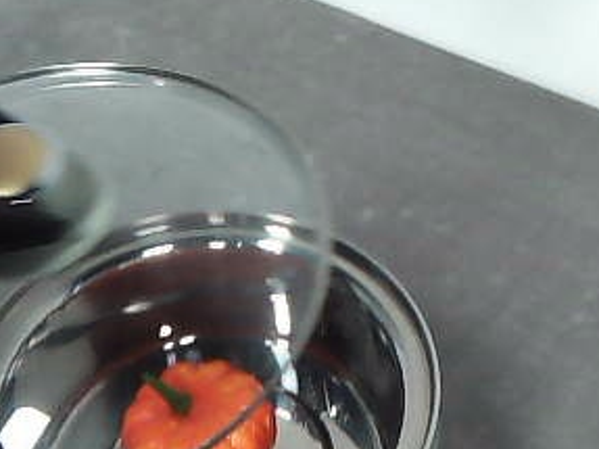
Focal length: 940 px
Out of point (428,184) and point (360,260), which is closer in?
Point (360,260)
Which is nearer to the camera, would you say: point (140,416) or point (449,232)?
Point (140,416)
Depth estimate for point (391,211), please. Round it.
74 centimeters
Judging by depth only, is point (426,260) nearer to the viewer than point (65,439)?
No
